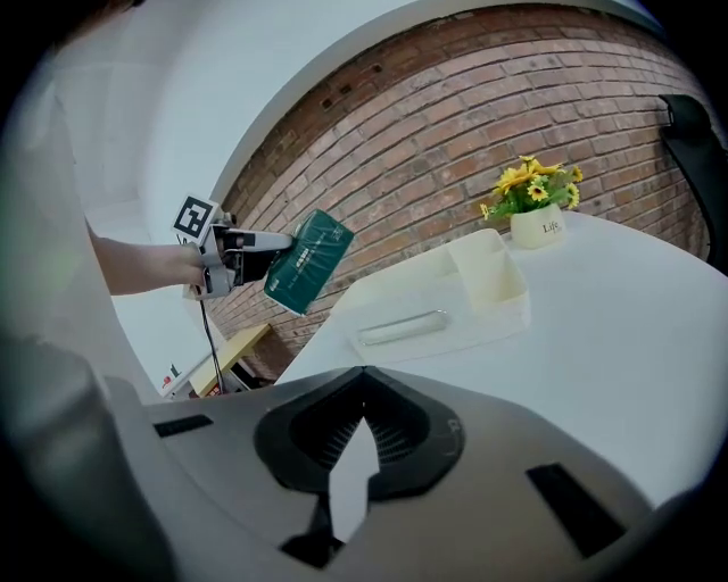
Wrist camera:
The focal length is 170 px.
- the holder at (x=477, y=298) range from camera: 167 mm
- depth to the point at (x=243, y=287): 984 mm
- additional distance the point at (x=278, y=351) beyond the point at (x=494, y=310): 1064 mm
- measured depth of the point at (x=402, y=161): 425 mm
- Euclidean distance the holder at (x=477, y=298) to the point at (x=497, y=259): 71 mm
- spatial distance the point at (x=278, y=351) to the point at (x=402, y=161): 1410 mm
